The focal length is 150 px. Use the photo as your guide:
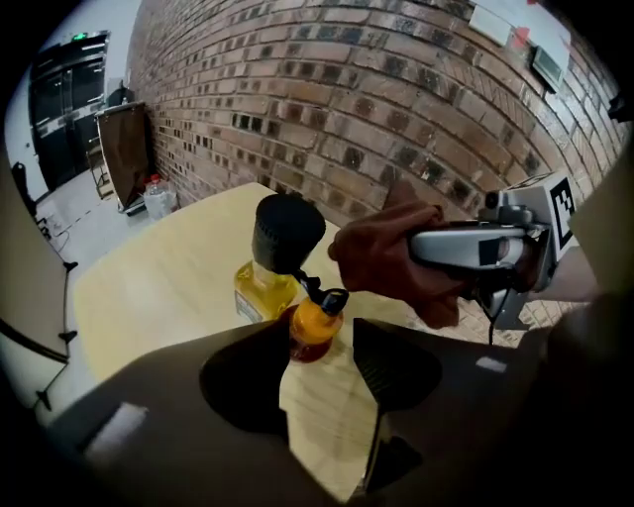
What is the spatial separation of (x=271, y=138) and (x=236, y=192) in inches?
7.97

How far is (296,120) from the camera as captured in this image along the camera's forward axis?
32.7 centimetres

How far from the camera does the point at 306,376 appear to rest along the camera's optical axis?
6.88 inches

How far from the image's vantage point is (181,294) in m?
0.19

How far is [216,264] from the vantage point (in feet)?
0.81

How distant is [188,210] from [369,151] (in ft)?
1.56

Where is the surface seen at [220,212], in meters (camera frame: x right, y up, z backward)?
(-0.254, 0.096, -0.342)

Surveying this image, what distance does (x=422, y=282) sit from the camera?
10.2cm

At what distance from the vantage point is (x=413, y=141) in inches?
9.76

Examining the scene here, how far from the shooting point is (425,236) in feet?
0.33

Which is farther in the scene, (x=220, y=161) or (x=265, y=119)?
(x=220, y=161)

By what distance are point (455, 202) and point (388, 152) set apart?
0.20 m

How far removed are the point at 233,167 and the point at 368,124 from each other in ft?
1.72

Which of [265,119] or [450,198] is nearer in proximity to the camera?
[450,198]

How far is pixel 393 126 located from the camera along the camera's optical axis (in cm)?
24.9

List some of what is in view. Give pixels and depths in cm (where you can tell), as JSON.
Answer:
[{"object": "small orange bottle", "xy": [314, 330]}, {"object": "water jug", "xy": [159, 195]}, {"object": "cloth", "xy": [396, 262], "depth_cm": 11.0}, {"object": "yellow bottle", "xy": [260, 290]}]

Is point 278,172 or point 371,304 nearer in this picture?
point 371,304

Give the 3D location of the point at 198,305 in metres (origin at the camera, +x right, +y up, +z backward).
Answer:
(-0.189, -0.089, -0.191)
